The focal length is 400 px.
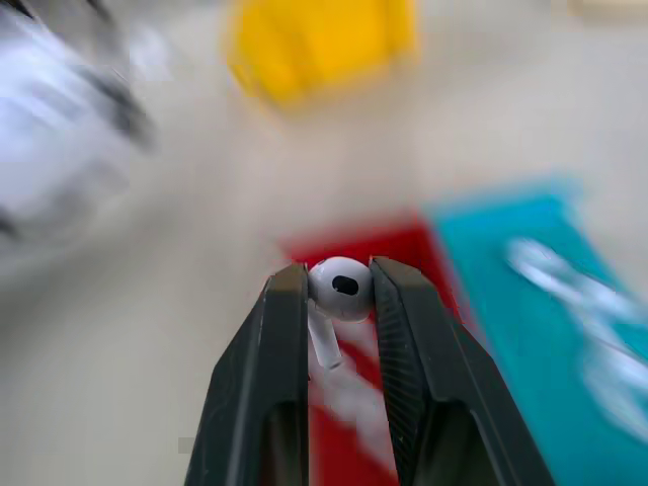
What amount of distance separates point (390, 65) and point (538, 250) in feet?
0.80

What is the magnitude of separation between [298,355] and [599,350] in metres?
0.16

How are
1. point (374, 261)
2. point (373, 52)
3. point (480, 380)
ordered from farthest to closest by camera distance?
point (373, 52) > point (374, 261) > point (480, 380)

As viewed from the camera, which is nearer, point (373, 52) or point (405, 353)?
point (405, 353)

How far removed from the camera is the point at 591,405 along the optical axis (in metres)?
0.15

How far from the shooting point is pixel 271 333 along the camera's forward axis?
0.07 metres

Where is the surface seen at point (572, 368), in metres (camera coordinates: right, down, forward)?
(0.105, 0.052, 0.163)

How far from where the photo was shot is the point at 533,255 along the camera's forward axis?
199 millimetres

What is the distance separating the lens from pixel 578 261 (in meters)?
0.20

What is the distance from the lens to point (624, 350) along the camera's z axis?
0.525ft

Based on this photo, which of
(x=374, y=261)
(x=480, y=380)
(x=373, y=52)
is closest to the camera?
(x=480, y=380)

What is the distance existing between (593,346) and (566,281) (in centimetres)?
3.3

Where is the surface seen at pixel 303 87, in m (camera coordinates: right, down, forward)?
(-0.012, -0.135, 0.353)

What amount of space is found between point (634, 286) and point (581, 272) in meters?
0.02

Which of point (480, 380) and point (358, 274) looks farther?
point (358, 274)

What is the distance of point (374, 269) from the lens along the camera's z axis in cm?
9.6

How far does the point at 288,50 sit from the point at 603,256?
26.7 centimetres

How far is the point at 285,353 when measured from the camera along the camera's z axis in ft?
0.21

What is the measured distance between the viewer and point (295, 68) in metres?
0.34

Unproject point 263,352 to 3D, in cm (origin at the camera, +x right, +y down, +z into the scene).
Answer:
(-0.8, 1.8, 6.4)

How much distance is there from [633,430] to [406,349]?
13.9cm

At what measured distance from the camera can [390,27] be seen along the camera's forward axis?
349 millimetres
